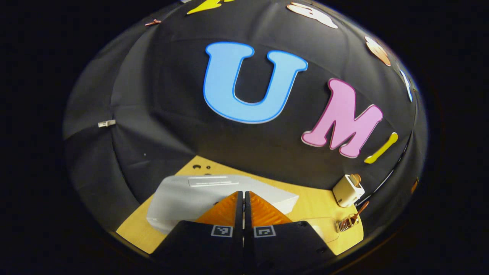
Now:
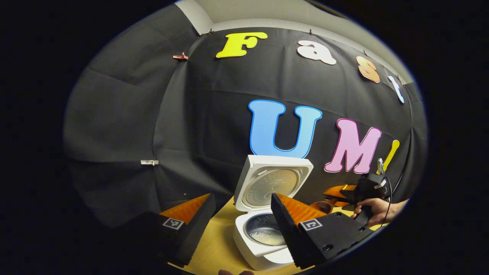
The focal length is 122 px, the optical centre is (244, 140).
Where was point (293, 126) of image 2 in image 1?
[264, 74]
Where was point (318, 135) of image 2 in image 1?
[299, 92]
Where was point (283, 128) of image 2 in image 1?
[248, 75]
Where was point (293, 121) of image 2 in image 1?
[264, 68]
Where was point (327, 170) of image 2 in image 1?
[306, 141]
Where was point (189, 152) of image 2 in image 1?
[146, 108]
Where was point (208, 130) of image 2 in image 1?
[162, 81]
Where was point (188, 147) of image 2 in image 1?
[144, 102]
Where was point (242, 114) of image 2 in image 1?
[198, 61]
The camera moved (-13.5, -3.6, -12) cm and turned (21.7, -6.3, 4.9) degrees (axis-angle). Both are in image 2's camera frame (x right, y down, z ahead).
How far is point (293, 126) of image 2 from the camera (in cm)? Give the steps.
In image 1: (264, 74)
Lens distortion: too large to triangulate
Depth by eye: about 51.2 cm
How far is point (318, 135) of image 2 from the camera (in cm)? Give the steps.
In image 1: (299, 92)
Lens distortion: too large to triangulate
Depth by eye: about 49.0 cm
